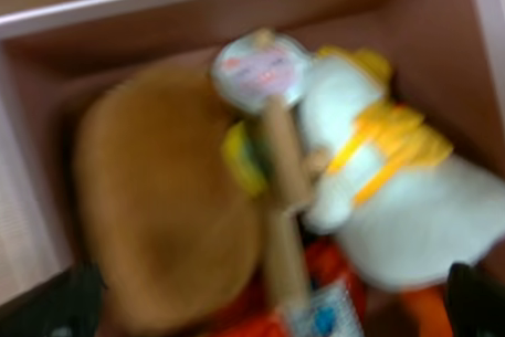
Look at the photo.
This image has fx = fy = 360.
Input: Determine the physical width of the brown plush located at (170, 218). Report lengths in centimeters. Return JSON.
Output: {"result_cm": 5.9}
Input: How big is the brown plush located at (170, 218) along its longest side in centimeters? Return JSON.
Output: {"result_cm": 9.9}
